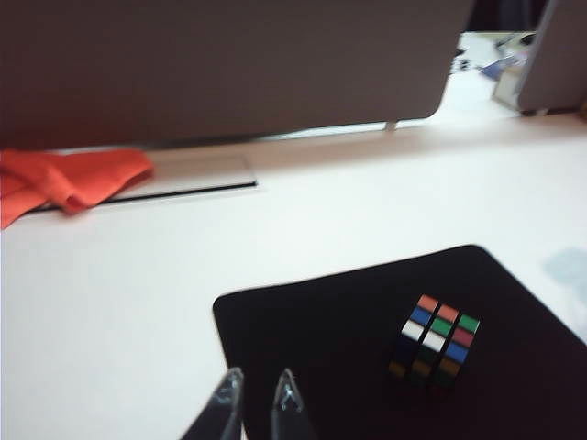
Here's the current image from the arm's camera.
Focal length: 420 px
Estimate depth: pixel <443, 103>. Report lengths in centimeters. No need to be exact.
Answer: Roughly 98 centimeters from the viewpoint.
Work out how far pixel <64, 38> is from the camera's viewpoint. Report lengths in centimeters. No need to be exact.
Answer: About 54 centimeters from the camera.
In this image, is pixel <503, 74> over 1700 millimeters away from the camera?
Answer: no
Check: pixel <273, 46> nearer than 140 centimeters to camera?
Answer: yes
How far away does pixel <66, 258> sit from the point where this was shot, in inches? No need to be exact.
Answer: Approximately 19 inches.
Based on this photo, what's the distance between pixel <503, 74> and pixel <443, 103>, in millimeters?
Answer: approx 159 millimeters
